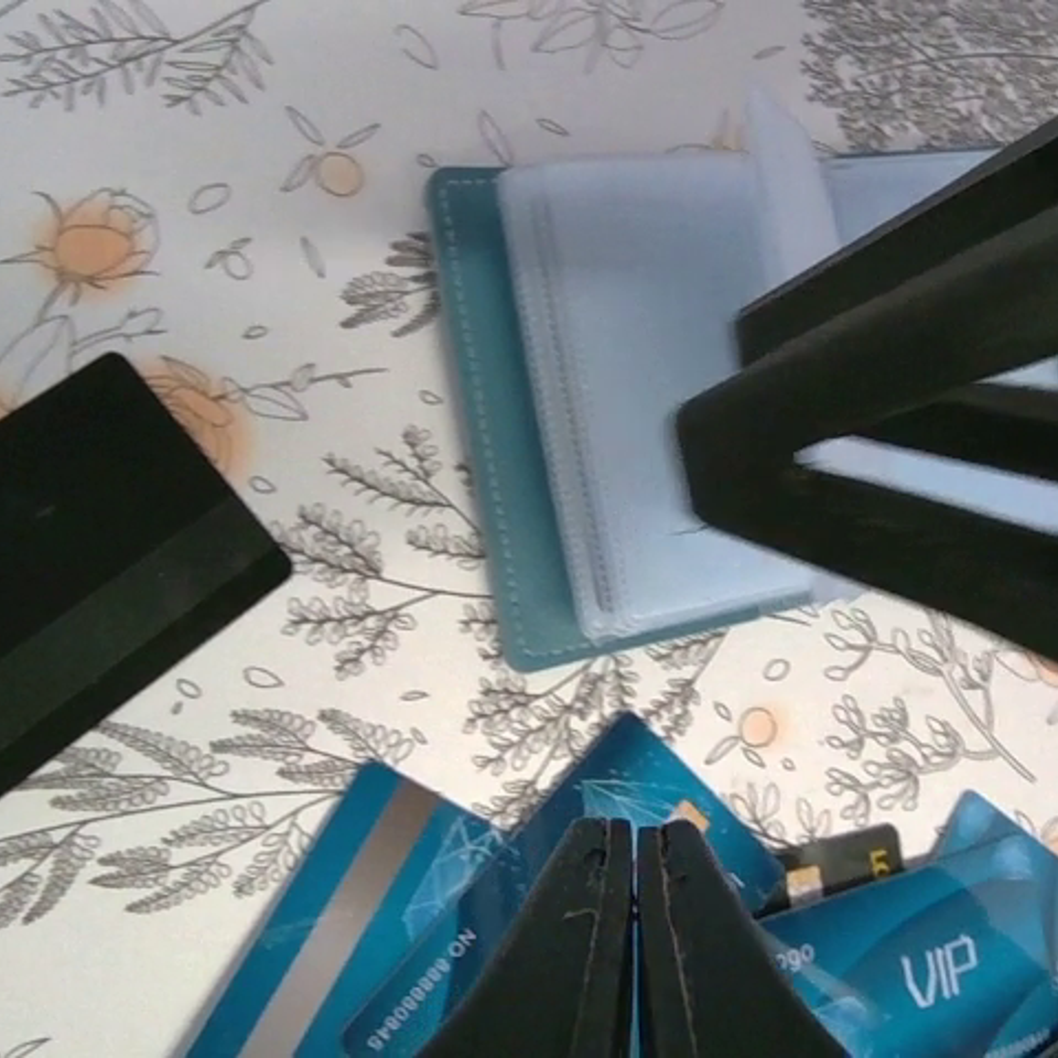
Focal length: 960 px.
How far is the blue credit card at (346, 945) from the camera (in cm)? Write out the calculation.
Real size ≈ 2.5 cm
Edges: (277, 902), (387, 971)
Size in pixels = √((387 - 277)² + (971 - 902)²) = 130 px
Distance = focal length · real size / size in pixels = 960 · 2.5 / 130 = 18.5 cm
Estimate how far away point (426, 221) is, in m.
0.200
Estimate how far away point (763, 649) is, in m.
0.219
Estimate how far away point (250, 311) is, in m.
0.186
